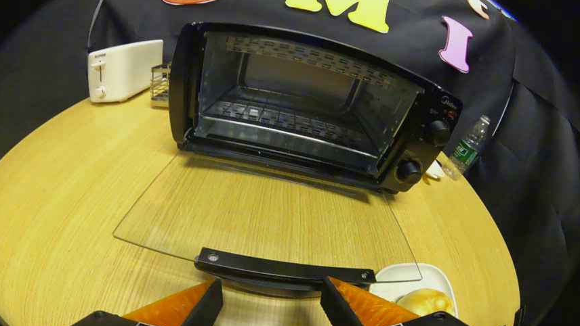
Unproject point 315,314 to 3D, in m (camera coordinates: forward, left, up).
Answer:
(0.131, -0.023, -0.135)

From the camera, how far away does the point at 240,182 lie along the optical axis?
24.3 centimetres

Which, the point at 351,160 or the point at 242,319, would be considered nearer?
the point at 242,319

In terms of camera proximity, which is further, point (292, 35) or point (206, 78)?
point (206, 78)

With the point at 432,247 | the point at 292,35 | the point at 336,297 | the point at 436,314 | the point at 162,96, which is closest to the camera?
the point at 436,314

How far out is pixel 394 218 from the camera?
244 mm

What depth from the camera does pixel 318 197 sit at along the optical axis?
0.250 m

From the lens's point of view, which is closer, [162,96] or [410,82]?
[410,82]

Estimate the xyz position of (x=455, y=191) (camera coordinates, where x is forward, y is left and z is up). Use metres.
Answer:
(0.376, -0.371, -0.054)

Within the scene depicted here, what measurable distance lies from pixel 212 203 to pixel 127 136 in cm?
21.6

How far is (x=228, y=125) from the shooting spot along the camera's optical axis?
0.267 m

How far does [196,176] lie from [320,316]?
210 millimetres

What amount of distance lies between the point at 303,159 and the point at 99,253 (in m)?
0.255

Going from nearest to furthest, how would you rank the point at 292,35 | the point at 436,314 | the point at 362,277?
the point at 436,314 → the point at 362,277 → the point at 292,35

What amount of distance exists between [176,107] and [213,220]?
155mm

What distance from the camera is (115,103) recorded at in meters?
0.361

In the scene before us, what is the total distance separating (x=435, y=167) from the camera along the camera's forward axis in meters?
0.413

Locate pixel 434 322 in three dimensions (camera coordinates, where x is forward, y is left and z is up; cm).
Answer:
(5.2, -6.6, -7.4)

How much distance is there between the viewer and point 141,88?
0.414m

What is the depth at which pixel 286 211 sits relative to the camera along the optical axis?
0.722ft

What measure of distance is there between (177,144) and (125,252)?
0.586 feet

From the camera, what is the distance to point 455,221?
279 mm

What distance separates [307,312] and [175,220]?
15.2 centimetres
